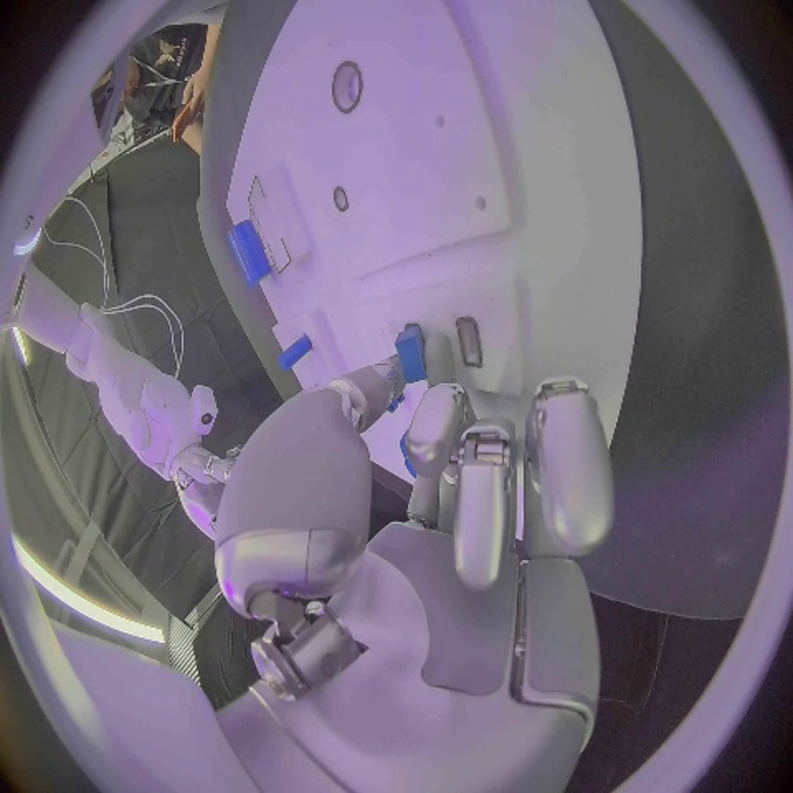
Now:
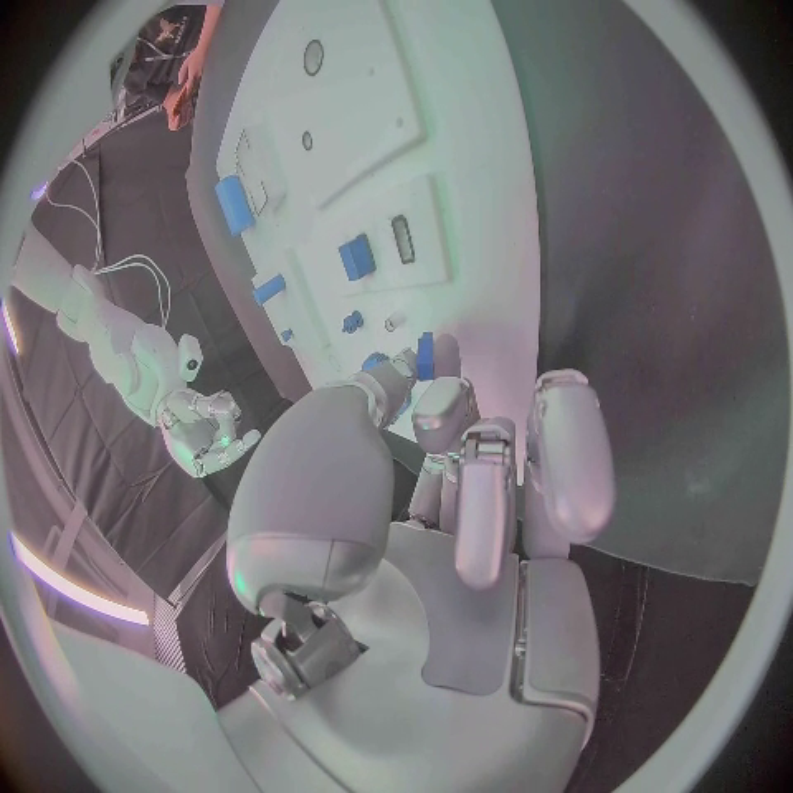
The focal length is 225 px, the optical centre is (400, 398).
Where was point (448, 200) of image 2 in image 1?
[532, 309]
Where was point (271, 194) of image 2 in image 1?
[295, 254]
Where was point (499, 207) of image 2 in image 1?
[592, 330]
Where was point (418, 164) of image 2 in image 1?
[498, 258]
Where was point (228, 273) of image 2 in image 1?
[245, 311]
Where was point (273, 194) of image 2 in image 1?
[297, 253]
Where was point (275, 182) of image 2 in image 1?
[298, 239]
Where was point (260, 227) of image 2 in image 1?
[281, 281]
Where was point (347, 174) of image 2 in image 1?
[399, 251]
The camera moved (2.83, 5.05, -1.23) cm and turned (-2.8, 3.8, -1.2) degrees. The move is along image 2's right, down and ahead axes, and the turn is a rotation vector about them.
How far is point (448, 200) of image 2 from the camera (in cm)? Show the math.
Same point in image 1: (532, 309)
Lens distortion: too large to triangulate
Depth by eye ≈ 10.2 cm
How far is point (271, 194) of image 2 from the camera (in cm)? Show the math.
Same point in image 1: (295, 254)
Lens distortion: too large to triangulate
Depth by eye ≈ 15.7 cm
